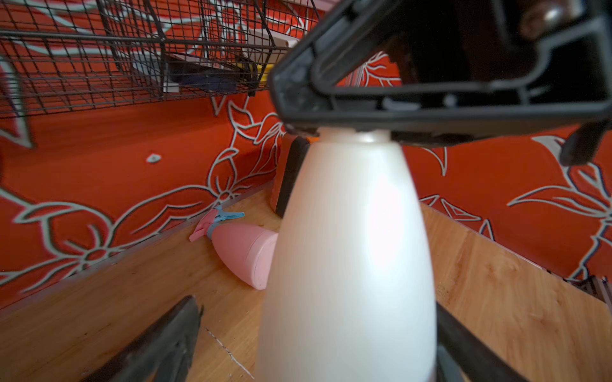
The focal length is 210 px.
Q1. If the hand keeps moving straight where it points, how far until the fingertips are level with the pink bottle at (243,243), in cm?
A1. 18.6 cm

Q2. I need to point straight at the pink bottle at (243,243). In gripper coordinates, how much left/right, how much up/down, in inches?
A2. 3.9 in left / 5.1 in down

